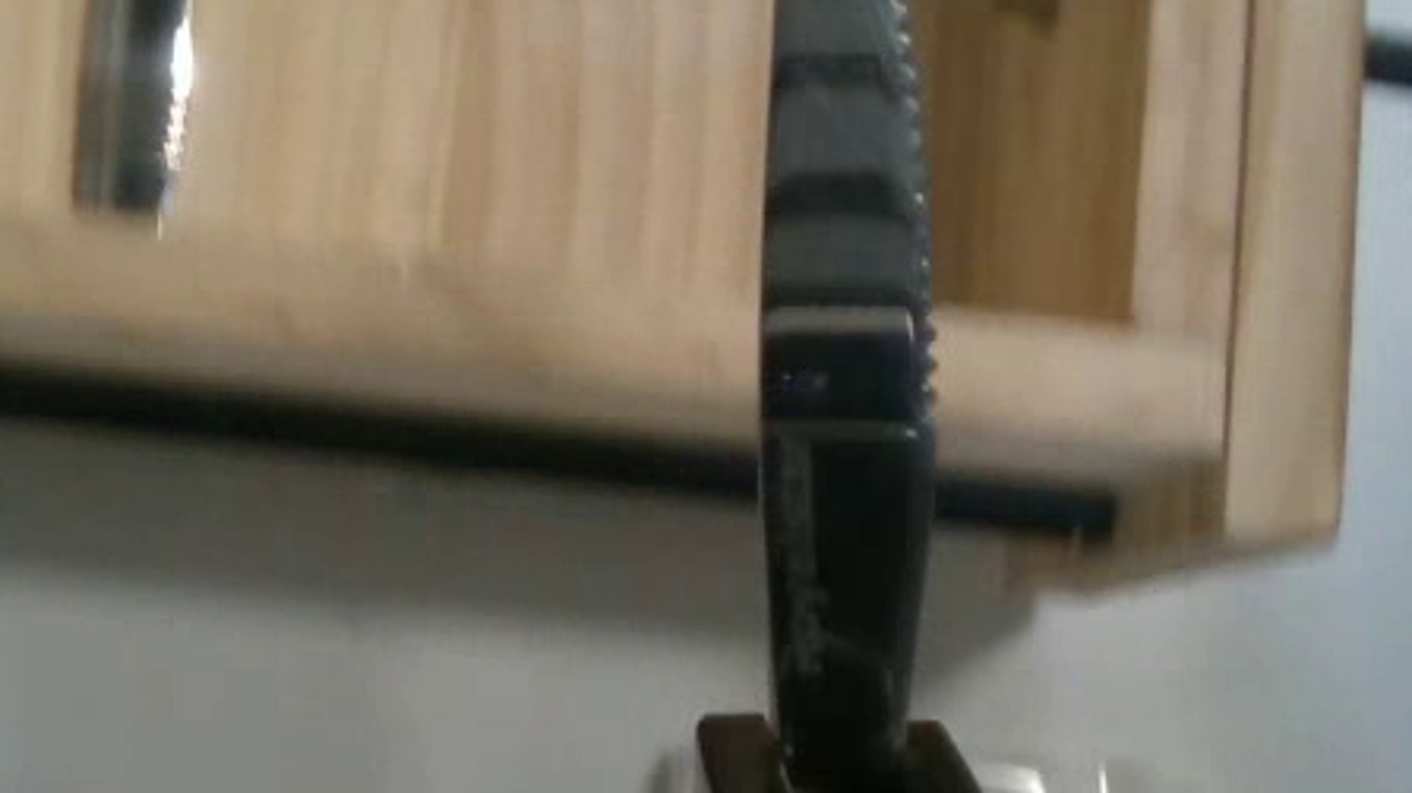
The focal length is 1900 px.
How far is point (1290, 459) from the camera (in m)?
0.27
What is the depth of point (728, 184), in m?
0.37
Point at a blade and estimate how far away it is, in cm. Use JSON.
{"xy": [844, 361], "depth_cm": 16.5}
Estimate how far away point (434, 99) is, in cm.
37.1
